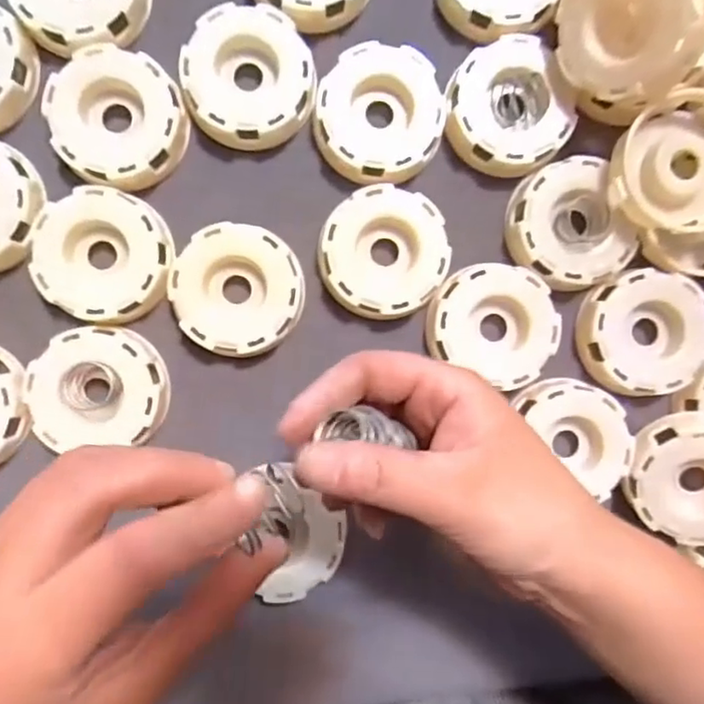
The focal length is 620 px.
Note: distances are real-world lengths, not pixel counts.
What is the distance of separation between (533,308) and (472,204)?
65 mm

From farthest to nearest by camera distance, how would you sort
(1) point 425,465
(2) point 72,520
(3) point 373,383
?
(3) point 373,383 > (1) point 425,465 > (2) point 72,520

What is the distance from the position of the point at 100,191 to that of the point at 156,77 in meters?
0.062

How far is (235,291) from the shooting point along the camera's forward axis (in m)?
0.322

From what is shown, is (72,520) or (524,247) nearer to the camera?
(72,520)

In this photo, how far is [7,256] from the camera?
0.309m

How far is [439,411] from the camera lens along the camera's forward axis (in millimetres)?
218

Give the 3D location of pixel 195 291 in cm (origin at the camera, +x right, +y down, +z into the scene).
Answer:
(-7.8, -3.0, 31.2)

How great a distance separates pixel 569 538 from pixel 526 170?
19.4cm

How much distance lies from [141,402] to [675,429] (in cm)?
27.0

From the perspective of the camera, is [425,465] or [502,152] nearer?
[425,465]

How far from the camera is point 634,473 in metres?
0.323

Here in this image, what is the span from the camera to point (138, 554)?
158 mm

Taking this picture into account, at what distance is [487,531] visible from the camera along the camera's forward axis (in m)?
0.199

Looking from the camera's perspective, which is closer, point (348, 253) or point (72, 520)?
point (72, 520)

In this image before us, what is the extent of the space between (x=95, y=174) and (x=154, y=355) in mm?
94

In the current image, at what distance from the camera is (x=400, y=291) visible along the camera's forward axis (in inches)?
12.47

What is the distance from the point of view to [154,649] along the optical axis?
0.180m

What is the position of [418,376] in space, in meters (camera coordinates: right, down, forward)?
(0.024, 0.009, 0.221)

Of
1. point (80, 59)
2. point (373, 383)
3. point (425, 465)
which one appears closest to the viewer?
point (425, 465)

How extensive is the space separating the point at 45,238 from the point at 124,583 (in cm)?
20.9

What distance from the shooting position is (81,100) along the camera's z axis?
0.307 meters

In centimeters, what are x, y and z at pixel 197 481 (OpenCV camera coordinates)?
(-4.5, 3.7, 18.1)
